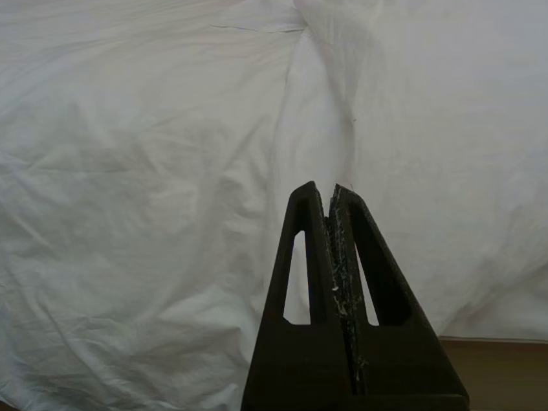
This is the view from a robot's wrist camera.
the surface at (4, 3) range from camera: 77.0cm
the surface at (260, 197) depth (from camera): 40.8cm
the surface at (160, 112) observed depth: 43.2cm
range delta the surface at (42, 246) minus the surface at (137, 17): -21.1cm
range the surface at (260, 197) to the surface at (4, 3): 68.3cm
